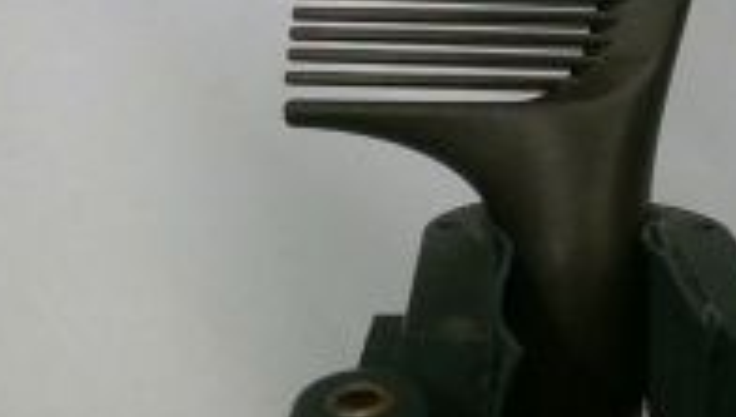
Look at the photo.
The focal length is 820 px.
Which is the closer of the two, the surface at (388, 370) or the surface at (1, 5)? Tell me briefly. Looks like the surface at (388, 370).
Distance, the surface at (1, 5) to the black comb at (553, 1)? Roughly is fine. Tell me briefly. That's roughly 18 centimeters.
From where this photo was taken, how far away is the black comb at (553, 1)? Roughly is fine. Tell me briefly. It's 9 centimeters away.
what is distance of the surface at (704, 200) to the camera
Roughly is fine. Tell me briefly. About 18 centimeters.
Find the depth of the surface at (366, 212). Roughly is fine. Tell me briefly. About 19 centimeters from the camera.
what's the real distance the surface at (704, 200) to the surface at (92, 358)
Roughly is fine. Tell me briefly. My estimate is 14 centimeters.
